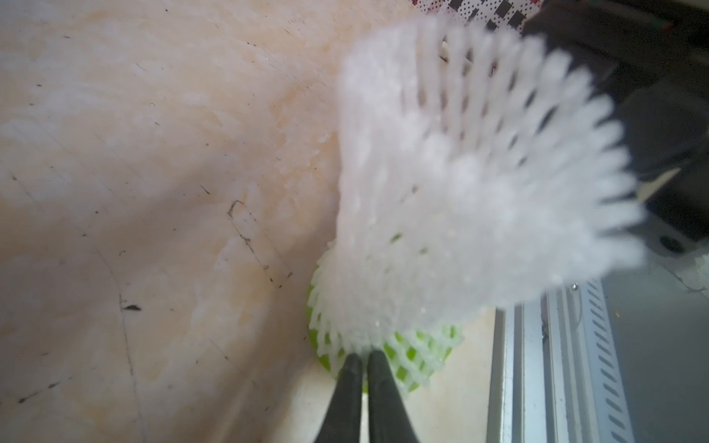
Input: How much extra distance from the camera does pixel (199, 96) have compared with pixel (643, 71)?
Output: Compared with pixel (643, 71), pixel (199, 96) is farther from the lens by 11.0 centimeters.
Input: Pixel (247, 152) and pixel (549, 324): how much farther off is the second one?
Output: The depth gap between pixel (247, 152) and the farther pixel (549, 324) is 3.8 centimeters.
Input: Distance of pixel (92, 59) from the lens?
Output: The camera sees pixel (92, 59) at a depth of 16.9 centimeters.
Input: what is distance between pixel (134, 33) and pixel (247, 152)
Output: The estimated distance from pixel (247, 152) to pixel (134, 33) is 11.8 centimeters.
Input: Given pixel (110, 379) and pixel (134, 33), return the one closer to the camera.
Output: The nearer to the camera, of pixel (110, 379) and pixel (134, 33), is pixel (110, 379).
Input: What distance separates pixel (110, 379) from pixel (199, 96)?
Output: distance from pixel (110, 379) to pixel (199, 96) is roughly 16.5 centimeters
